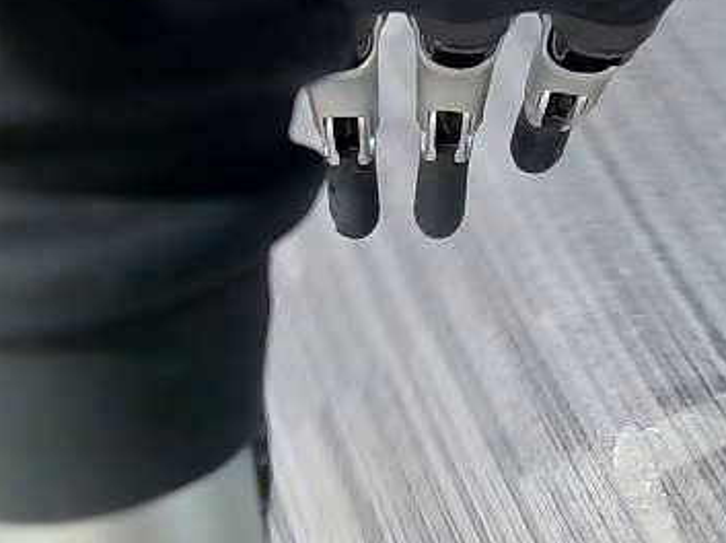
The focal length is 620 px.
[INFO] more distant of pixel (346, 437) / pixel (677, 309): Pixel (346, 437)
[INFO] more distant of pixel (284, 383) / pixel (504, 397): Pixel (284, 383)
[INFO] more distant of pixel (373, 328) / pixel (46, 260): Pixel (373, 328)
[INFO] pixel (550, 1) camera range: 8.2 cm
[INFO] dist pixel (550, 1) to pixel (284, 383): 70.7 cm
